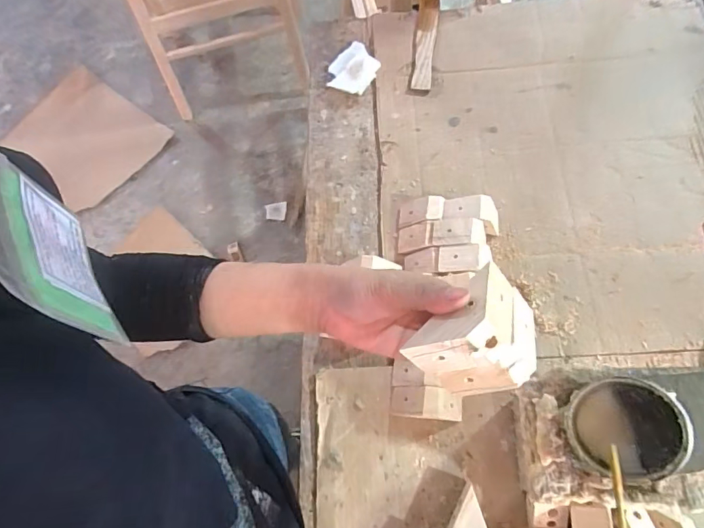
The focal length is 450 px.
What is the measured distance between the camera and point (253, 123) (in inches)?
70.42

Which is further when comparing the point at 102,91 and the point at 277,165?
the point at 102,91

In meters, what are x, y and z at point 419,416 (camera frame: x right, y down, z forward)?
(0.080, 0.181, 0.526)

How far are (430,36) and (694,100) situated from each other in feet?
1.363

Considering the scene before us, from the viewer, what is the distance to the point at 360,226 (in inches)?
25.73

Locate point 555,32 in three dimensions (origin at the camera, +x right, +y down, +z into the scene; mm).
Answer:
(336, -378, 763)

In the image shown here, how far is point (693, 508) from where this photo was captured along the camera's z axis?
374mm

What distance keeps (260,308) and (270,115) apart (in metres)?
1.578

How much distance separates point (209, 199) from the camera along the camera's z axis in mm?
1714

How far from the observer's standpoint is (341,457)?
532 millimetres

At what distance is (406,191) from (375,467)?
378 mm

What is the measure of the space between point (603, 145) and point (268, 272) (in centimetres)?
56.8

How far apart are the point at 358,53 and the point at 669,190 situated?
511 millimetres

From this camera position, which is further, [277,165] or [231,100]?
[231,100]

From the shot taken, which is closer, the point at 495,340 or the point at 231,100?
the point at 495,340

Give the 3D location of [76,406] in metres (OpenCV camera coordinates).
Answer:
(-0.121, 0.063, 0.196)

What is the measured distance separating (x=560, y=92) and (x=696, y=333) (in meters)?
0.403

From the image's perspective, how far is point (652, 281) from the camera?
0.594m

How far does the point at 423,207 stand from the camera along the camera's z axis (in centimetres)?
61.9

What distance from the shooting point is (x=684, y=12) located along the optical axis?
77.5 cm

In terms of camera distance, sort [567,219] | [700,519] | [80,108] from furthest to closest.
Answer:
1. [80,108]
2. [567,219]
3. [700,519]

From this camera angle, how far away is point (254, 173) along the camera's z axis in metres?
1.705

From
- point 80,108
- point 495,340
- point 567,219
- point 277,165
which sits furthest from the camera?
point 80,108
